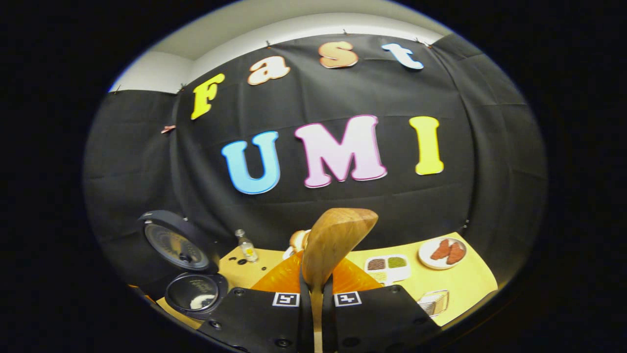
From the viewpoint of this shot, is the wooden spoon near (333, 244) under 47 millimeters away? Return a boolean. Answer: False
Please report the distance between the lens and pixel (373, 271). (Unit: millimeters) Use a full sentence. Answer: The distance between the lens and pixel (373, 271) is 433 millimeters.
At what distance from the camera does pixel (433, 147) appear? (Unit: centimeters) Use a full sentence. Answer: Relative to the camera, pixel (433, 147) sits at a depth of 58.7 centimeters.
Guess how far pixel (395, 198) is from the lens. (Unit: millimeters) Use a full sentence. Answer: Pixel (395, 198) is at a depth of 643 millimeters.
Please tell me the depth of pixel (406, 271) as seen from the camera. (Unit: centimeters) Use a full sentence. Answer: The z-distance from the camera to pixel (406, 271) is 37.8 centimeters.
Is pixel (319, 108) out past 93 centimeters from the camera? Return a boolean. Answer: False
